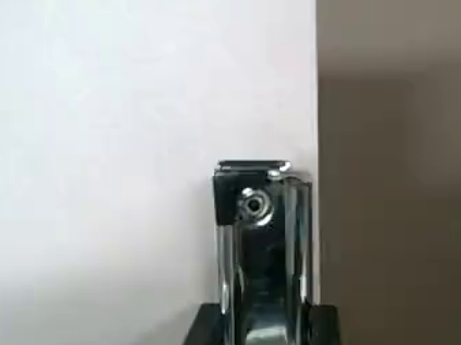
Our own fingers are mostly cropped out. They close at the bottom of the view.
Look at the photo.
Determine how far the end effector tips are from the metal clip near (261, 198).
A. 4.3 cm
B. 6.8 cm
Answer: A. 4.3 cm
